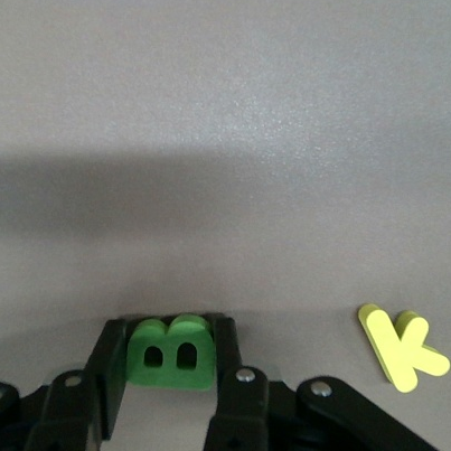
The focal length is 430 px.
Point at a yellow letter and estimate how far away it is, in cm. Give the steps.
Location: (403, 348)
Edges: (375, 354), (429, 327)
Apparent span = √((429 − 375)² + (354 − 327)²) = 60 px
Physical span ≈ 2.2 cm
Distance from the camera = focal length × physical span / apparent span = 430 × 2.2 / 60 = 15.8 cm
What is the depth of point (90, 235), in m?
0.155
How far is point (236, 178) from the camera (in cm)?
15.7
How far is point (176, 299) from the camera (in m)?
0.158
